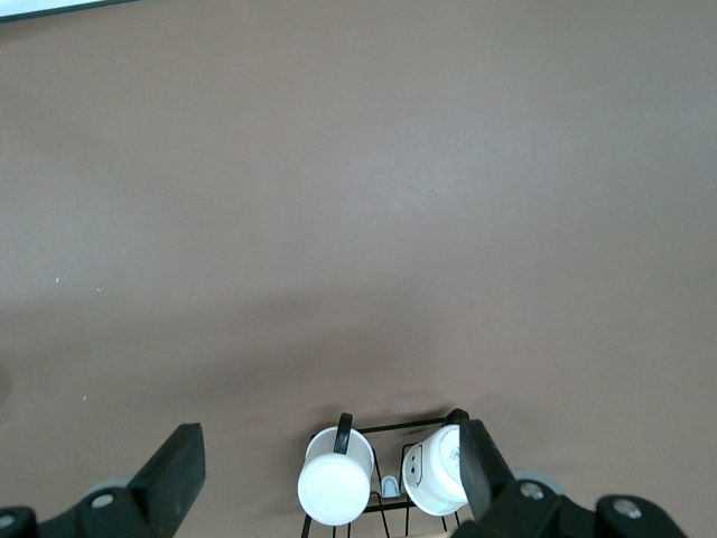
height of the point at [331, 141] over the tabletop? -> Measured up from the tabletop, the point at [331, 141] is at 0.0in.
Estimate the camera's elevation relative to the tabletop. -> The camera is 24.6in above the tabletop.
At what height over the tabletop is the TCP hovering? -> To bring its tips level with the tabletop, the hand must descend 18.5in.
